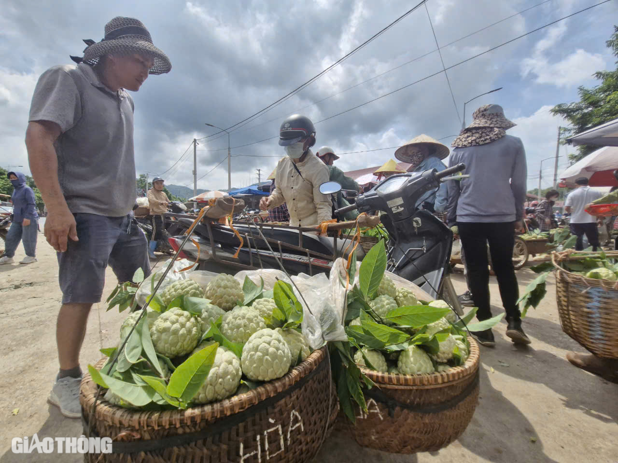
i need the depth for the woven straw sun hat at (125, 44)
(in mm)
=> 1498mm.
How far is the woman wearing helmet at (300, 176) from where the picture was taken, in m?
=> 2.243m.
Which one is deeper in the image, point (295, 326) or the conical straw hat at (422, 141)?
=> The conical straw hat at (422, 141).
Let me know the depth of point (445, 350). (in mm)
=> 1090mm.
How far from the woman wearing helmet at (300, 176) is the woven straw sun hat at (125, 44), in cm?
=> 110.5cm.
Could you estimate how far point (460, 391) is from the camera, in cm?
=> 102.5cm.
